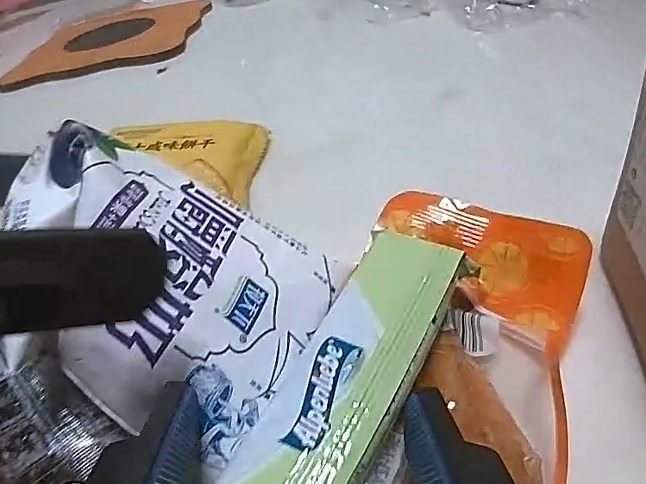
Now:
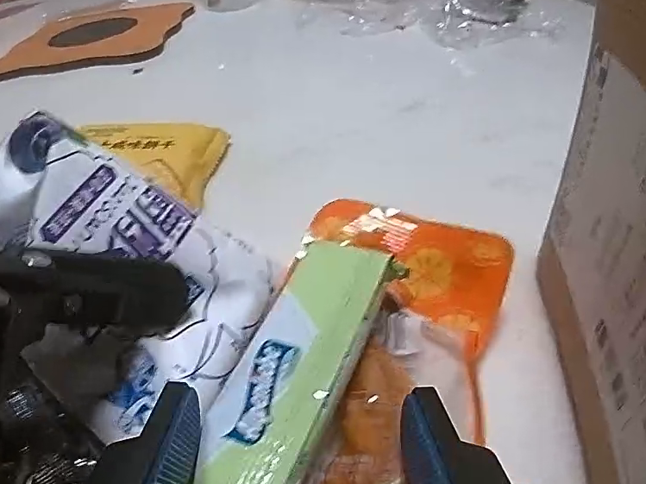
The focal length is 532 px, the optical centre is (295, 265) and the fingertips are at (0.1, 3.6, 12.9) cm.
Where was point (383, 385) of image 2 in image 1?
[460, 388]
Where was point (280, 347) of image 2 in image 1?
[342, 347]
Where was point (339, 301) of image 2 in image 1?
[407, 299]
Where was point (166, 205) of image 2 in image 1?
[205, 216]
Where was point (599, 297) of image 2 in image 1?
out of view
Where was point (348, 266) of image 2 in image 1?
[418, 261]
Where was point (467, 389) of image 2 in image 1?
[548, 387]
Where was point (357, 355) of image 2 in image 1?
[424, 355]
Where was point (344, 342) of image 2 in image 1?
[413, 342]
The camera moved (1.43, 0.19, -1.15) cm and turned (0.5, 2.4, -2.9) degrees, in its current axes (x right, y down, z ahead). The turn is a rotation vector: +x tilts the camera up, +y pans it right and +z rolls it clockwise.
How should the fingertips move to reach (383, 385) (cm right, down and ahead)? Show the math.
Match in image 1: (460, 388)
Lens distortion: too large to triangulate
Depth by eye ~ 14.9 cm
Right of the camera = (x - centre x) * depth / focal length = (383 - 295) * 14.9 / 532 = 2.5 cm
Down from the camera = (y - centre y) * depth / focal length = (385 - 265) * 14.9 / 532 = 3.4 cm
From the fingertips = (right, down, depth) - fingertips = (2.5, 3.4, 14.9) - (0.1, 3.6, 12.9) = (2.4, -0.2, 2.0) cm
Would the fingertips close on that exact spot? no
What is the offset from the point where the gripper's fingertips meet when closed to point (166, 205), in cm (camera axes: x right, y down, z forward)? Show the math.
Match in image 1: (205, 216)
Lens distortion: too large to triangulate
Depth by eye ~ 15.9 cm
Right of the camera = (x - centre x) * depth / focal length = (166 - 295) * 15.9 / 532 = -3.9 cm
Down from the camera = (y - centre y) * depth / focal length = (205 - 265) * 15.9 / 532 = -1.8 cm
From the fingertips = (right, down, depth) - fingertips = (-3.9, -1.8, 15.9) - (0.1, 3.6, 12.9) = (-4.0, -5.4, 3.0) cm
Would the fingertips close on that exact spot? no
